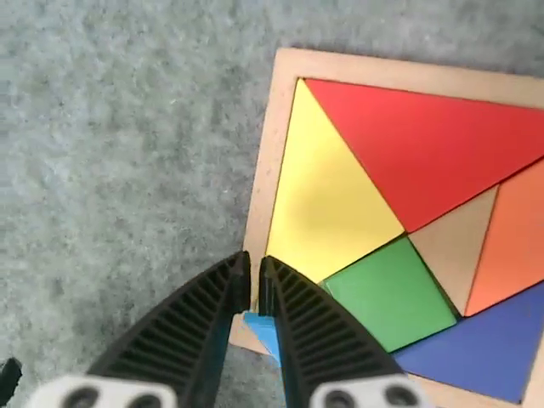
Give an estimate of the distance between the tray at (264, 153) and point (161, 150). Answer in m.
About 0.055m.
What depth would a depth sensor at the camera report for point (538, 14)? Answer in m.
About 0.131m.
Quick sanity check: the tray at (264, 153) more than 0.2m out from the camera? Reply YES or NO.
NO.
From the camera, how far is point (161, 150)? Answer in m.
About 0.185m.
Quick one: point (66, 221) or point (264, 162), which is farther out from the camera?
Point (66, 221).
